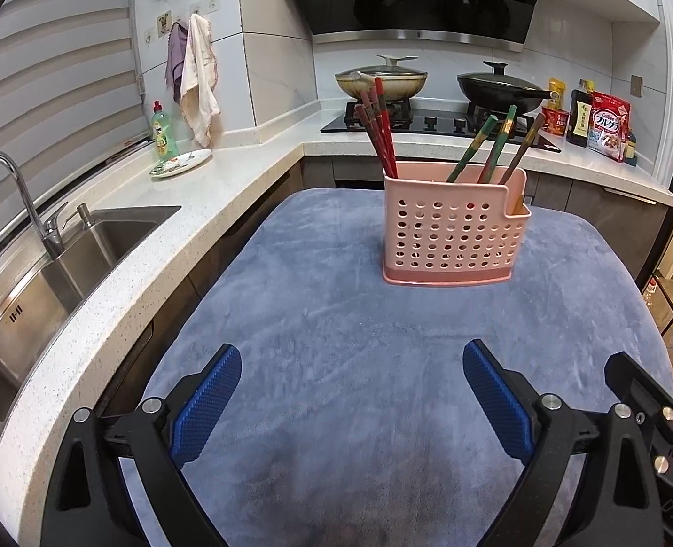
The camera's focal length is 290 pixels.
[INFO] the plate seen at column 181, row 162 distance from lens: 73.1 cm
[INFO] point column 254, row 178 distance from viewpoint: 56.3 cm
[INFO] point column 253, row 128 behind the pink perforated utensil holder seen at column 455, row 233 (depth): 44.1 cm
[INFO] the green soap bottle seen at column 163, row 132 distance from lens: 76.6 cm
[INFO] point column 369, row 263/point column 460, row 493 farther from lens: point column 369, row 263
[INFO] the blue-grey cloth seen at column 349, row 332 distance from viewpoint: 32.2 cm
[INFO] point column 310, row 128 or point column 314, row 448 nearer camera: point column 314, row 448
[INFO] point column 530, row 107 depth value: 67.0 cm
